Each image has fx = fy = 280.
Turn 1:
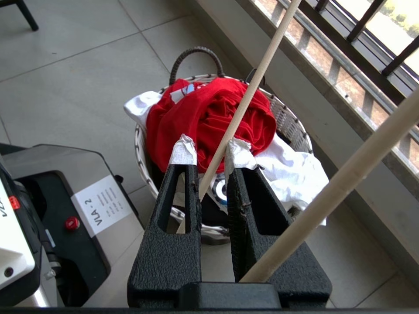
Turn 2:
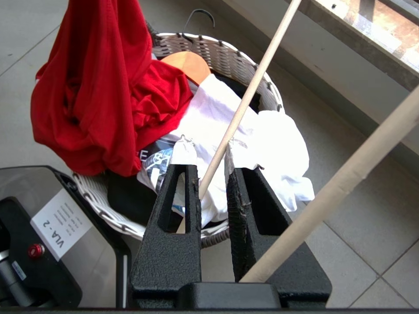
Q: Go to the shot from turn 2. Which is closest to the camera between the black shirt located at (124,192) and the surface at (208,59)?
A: It's the black shirt located at (124,192).
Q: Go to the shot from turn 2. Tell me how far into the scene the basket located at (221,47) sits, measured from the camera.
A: I'd say 19 inches.
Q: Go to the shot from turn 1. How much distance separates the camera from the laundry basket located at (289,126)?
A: 25 inches from the camera.
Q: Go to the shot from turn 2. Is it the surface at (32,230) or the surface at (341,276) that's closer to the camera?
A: It's the surface at (32,230).
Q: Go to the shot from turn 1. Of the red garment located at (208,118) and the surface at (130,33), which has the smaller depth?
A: The red garment located at (208,118) is nearer.
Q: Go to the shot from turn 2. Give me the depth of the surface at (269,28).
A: Roughly 30 inches from the viewpoint.
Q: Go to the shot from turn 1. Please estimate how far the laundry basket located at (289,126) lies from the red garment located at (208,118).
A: Looks like 9 inches.
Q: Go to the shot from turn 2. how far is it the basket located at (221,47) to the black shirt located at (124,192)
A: Straight line: 11 inches.
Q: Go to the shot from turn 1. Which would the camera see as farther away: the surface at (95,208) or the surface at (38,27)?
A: The surface at (38,27).
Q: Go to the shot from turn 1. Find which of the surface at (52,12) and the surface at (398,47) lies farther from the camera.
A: I'd go with the surface at (52,12).
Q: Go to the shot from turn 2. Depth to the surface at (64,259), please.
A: About 20 inches from the camera.
